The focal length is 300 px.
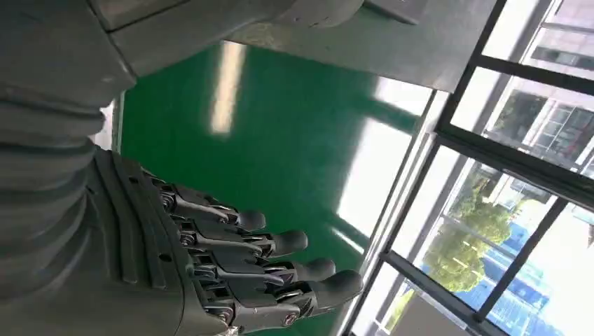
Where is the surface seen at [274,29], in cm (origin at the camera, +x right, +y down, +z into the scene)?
(-2.5, -15.5, 33.2)

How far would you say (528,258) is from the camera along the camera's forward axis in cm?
215.7

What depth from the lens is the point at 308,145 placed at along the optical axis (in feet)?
1.782

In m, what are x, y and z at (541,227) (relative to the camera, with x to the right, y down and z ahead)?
(1.700, 0.403, 2.091)

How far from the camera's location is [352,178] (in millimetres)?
708

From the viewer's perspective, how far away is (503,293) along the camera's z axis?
2.252m

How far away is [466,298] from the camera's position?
2401 millimetres

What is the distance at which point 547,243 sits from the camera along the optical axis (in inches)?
82.08

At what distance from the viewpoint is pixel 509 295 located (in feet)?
7.304

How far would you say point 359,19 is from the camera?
404 mm

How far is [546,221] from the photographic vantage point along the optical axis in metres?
2.075
